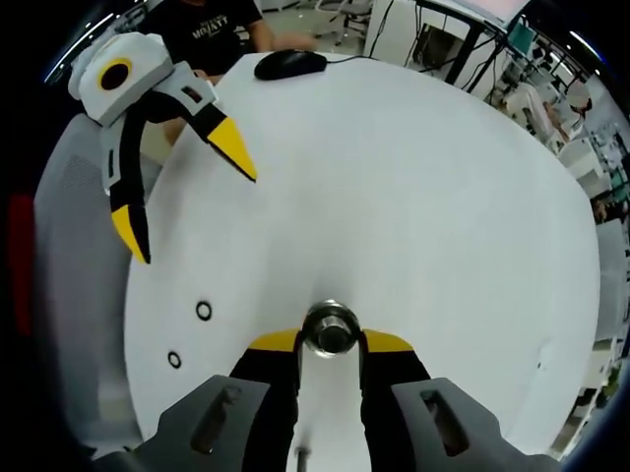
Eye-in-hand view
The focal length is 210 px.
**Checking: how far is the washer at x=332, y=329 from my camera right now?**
about 10.5cm

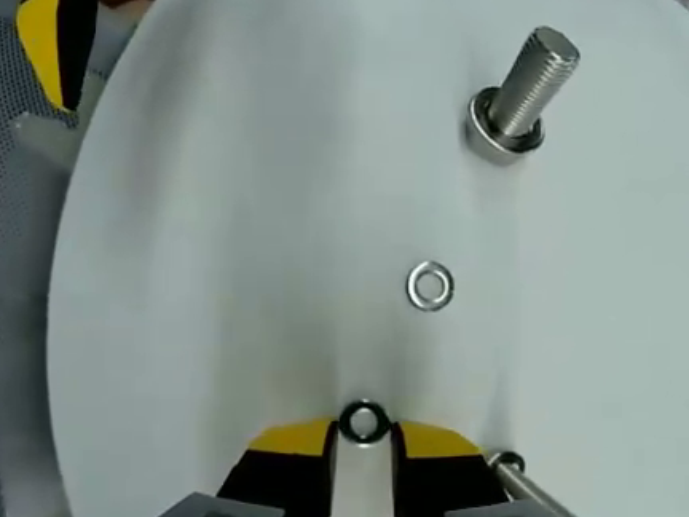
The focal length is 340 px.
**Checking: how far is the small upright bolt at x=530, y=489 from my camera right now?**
about 8.7cm

